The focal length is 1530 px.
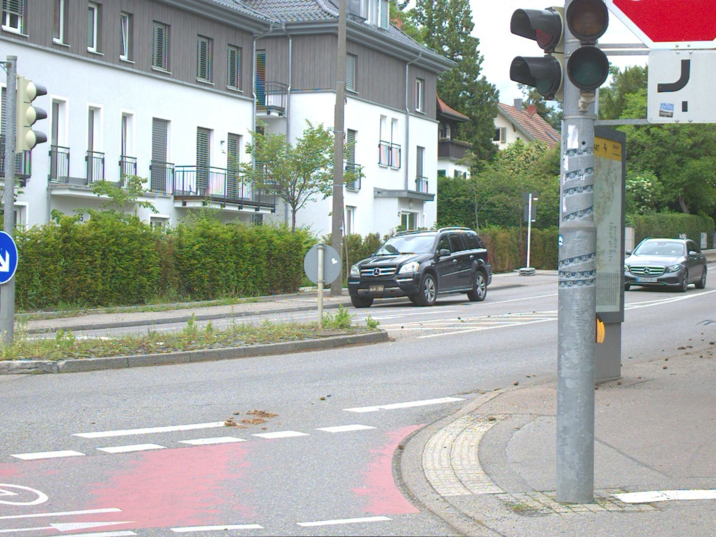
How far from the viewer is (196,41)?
4934 cm

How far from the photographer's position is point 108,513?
8.64 metres

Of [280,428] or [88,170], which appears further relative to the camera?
[88,170]

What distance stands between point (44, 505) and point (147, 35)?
3899 centimetres

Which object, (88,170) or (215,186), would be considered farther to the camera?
(215,186)

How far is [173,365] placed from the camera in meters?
18.0

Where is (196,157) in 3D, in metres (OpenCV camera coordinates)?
(-5.20, -3.55, 49.32)

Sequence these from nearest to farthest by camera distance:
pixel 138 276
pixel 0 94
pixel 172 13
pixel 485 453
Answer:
pixel 485 453, pixel 138 276, pixel 0 94, pixel 172 13

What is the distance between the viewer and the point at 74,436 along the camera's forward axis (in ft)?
38.7

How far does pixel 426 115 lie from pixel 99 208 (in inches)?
1255

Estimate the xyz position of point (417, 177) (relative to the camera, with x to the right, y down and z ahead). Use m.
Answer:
(2.56, -3.89, 66.01)

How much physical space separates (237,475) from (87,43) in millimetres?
34973

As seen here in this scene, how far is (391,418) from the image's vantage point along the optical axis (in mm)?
13310

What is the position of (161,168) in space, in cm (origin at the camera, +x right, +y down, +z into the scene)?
(-609, -308, 4741)

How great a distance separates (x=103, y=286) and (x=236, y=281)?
4.80 m

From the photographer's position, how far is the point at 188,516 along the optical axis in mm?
8521

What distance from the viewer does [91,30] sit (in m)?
43.9

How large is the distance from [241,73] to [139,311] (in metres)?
21.3

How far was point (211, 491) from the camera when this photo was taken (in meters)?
9.45

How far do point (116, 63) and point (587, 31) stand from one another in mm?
37492

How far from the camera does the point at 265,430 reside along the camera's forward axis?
490 inches

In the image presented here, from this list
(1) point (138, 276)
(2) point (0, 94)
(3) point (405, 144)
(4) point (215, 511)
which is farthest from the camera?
(3) point (405, 144)

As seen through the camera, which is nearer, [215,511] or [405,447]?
[215,511]
